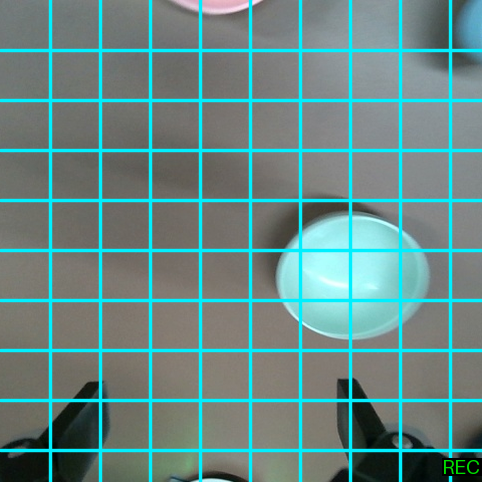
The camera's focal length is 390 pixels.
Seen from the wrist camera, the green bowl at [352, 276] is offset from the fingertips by 12 centimeters right.
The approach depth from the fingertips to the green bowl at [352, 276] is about 24 centimeters.
